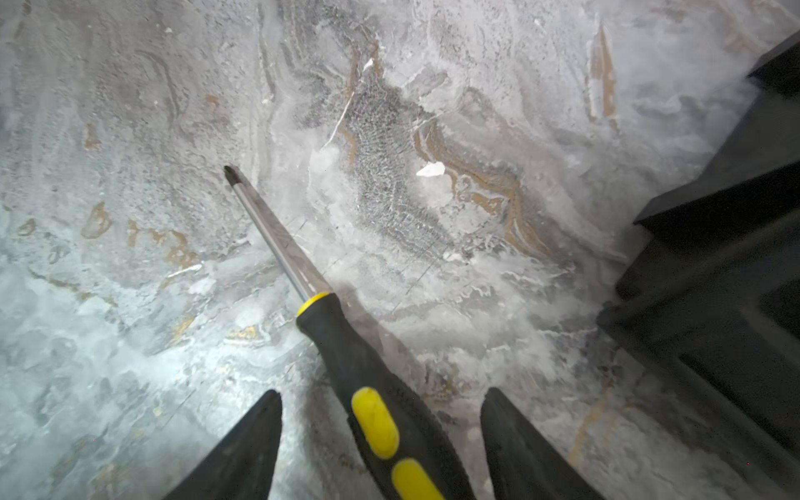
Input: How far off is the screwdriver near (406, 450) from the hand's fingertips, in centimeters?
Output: About 1.8cm.
